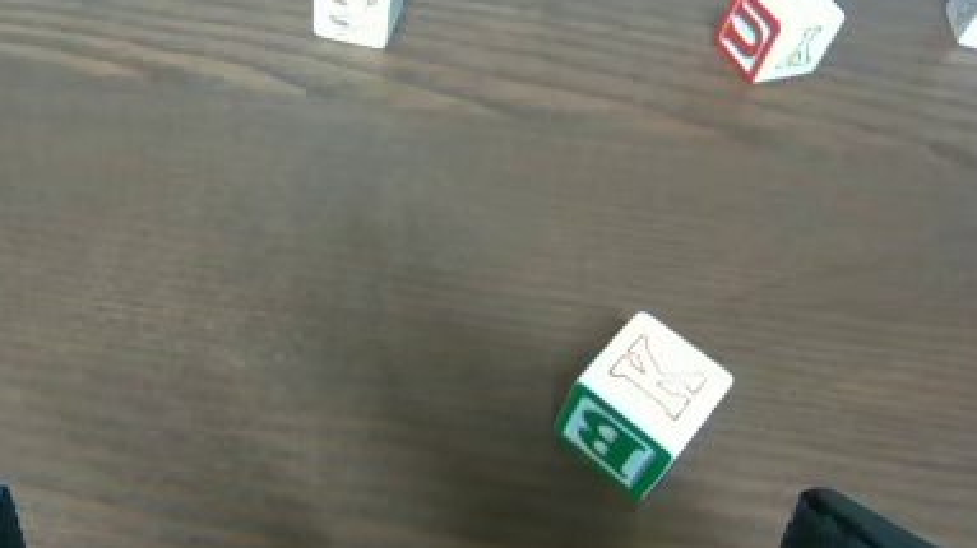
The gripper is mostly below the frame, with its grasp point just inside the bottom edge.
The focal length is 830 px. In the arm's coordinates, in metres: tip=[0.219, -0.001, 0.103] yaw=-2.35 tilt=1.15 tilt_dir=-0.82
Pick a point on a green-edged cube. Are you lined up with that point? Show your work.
Green-edged cube: pixel (644, 403)
Spot straight below the gripper: below the image
Gap right in the image ≈ 0.070 m
Gap up in the image ≈ 0.063 m
Image right, in the arm's axes = (cos(yaw), sin(yaw)) = (cos(-2.35), sin(-2.35)) = (-0.703, -0.711)
Image up, in the arm's axes = (-sin(yaw), cos(yaw)) = (0.711, -0.703)
Move = gap right · image right + gap up · image up = 0.070 · (-0.703, -0.711) + 0.063 · (0.711, -0.703) = (-0.004, -0.094) m
New position = tip + move = (0.219, -0.001) + (-0.004, -0.094) = (0.215, -0.095) m
Distance to move = √((-0.004)² + (-0.094)²) = 0.094 m
Lined up (within 0.02 m)? 0.094 ≥ 0.02, so no
